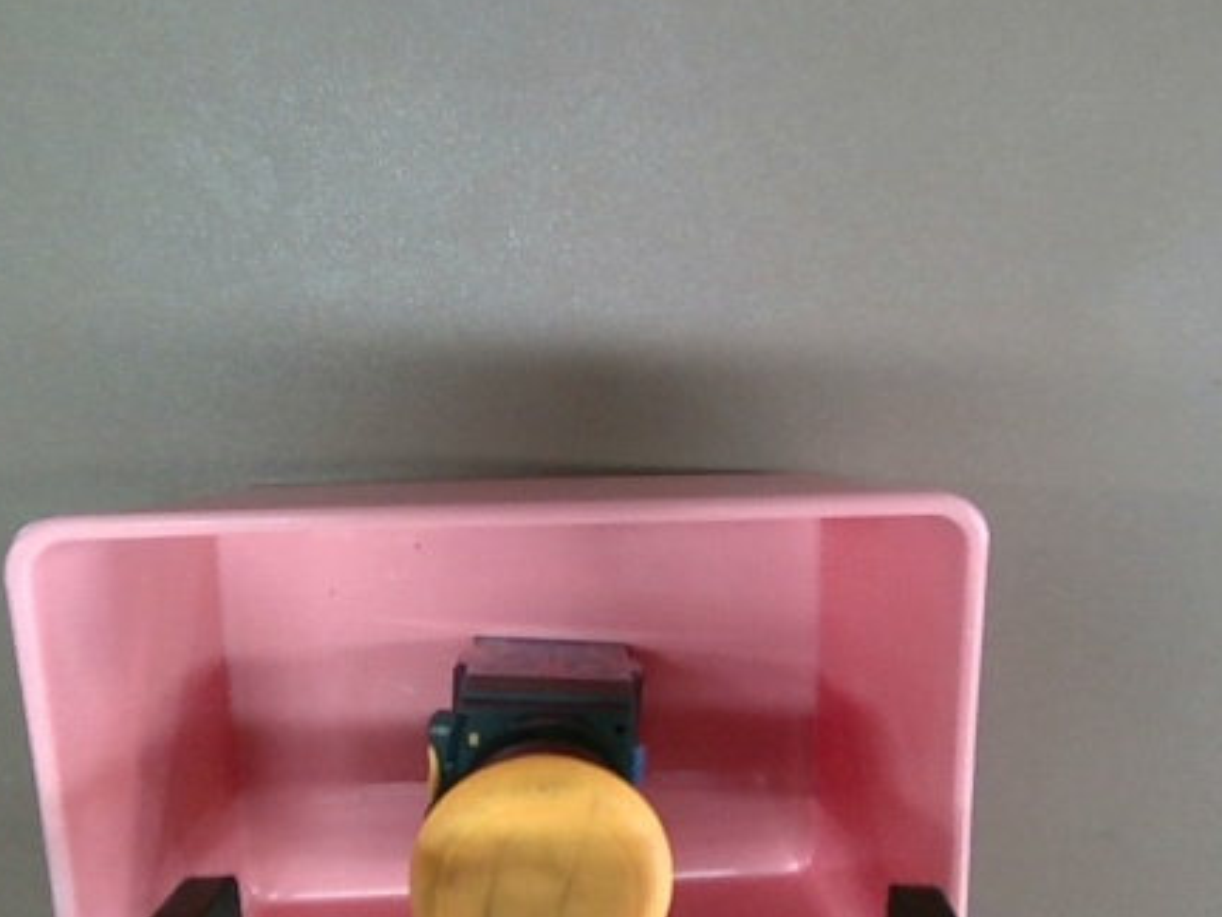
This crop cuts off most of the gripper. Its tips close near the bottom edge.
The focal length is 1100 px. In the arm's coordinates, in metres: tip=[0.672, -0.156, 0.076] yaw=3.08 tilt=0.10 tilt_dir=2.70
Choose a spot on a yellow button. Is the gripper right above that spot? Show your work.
Yellow button: at (541, 887)
Where the gripper would land: (574, 912)
Offset right in the picture: about -0.005 m
Offset up in the picture: about 0.006 m
Picture right, in the arm's axes = (cos(yaw), sin(yaw)) = (cos(3.08), sin(3.08)) = (-0.998, 0.062)
Picture up, in the arm's axes = (-sin(yaw), cos(yaw)) = (-0.062, -0.998)
Move = offset right * picture right + offset up * picture up = -0.005 * (-0.998, 0.062) + 0.006 * (-0.062, -0.998) = (0.005, -0.006) m
Target = tip + move = (0.672, -0.156) + (0.005, -0.006) = (0.677, -0.162) m
Length of the move = sqrt(0.005^2 + (-0.006)^2) = 0.008 m
Lined up (within 0.02 m)? 0.008 < 0.02, so yes
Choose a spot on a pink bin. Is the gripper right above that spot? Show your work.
Pink bin: at (117, 711)
Where the gripper would land: (574, 912)
Offset right in the picture: about -0.074 m
Offset up in the picture: about 0.026 m
Picture right, in the arm's axes = (cos(yaw), sin(yaw)) = (cos(3.08), sin(3.08)) = (-0.998, 0.062)
Picture up, in the arm's axes = (-sin(yaw), cos(yaw)) = (-0.062, -0.998)
Move = offset right * picture right + offset up * picture up = -0.074 * (-0.998, 0.062) + 0.026 * (-0.062, -0.998) = (0.072, -0.031) m
Target = tip + move = (0.672, -0.156) + (0.072, -0.031) = (0.744, -0.187) m
Length of the move = sqrt(0.072^2 + (-0.031)^2) = 0.078 m
Lined up (within 0.02 m)? 0.078 >= 0.02, so no
